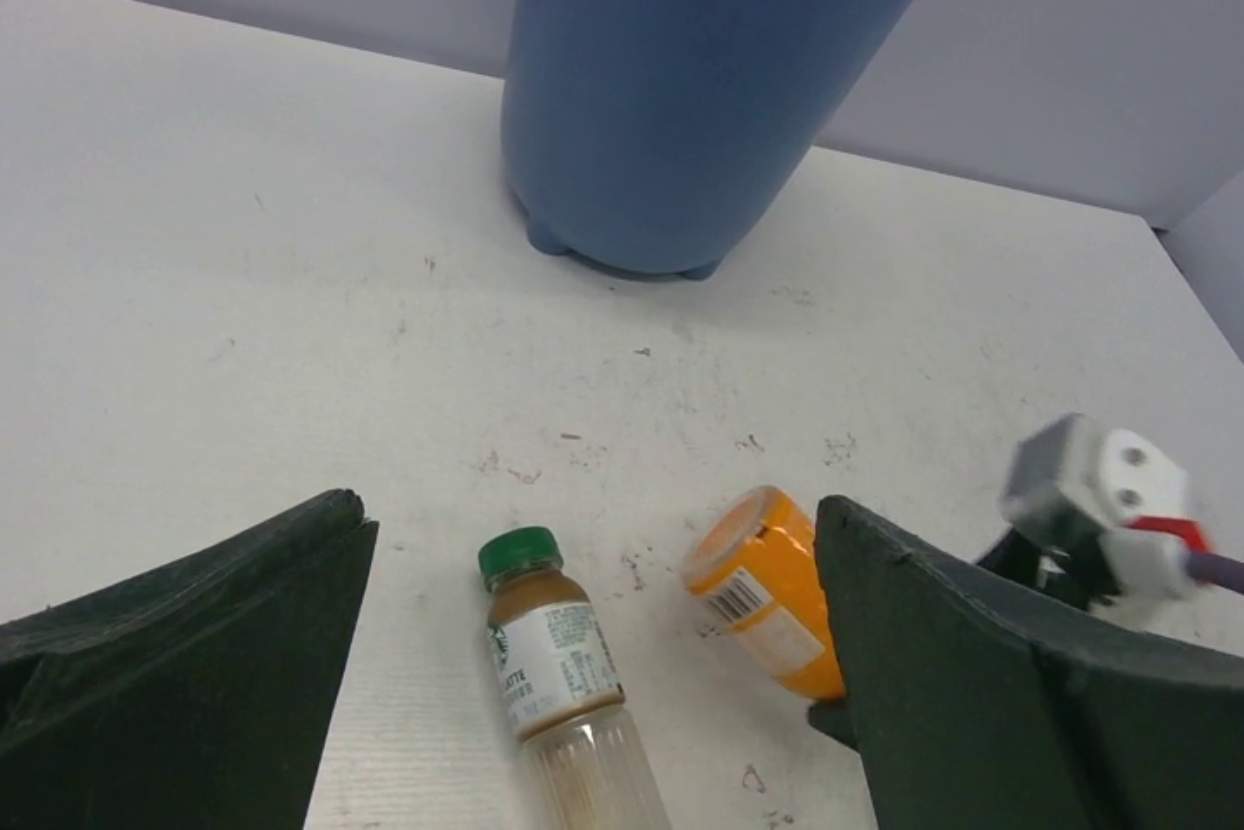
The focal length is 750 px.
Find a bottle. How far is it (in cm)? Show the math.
Position in the image: (573, 726)
Endpoints: (506, 708), (615, 671)
Size in pixels = √((615 - 506)² + (708 - 671)²) = 115 px
True size ≈ 5.1 cm
Distance from the camera = focal length × true size / size in pixels = 750 × 5.1 / 115 = 33.3 cm
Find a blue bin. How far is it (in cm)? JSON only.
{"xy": [675, 92], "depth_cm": 39.9}
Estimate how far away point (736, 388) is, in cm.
52.3
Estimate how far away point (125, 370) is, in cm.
40.0
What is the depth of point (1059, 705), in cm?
6.6
